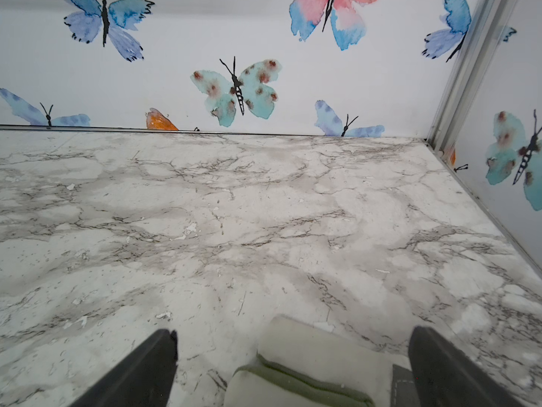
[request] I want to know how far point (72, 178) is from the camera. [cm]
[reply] ~34.6 centimeters.
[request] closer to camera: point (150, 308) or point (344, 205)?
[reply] Point (150, 308).
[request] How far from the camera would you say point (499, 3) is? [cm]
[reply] ~33.0 centimeters.
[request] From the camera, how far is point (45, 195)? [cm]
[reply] ~32.1 centimeters.
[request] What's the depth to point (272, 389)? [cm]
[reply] ~15.8 centimeters.
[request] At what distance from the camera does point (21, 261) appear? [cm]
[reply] ~25.0 centimeters.
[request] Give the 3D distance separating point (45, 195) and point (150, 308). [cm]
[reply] ~22.2 centimeters.
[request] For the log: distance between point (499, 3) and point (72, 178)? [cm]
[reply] ~62.4 centimeters.
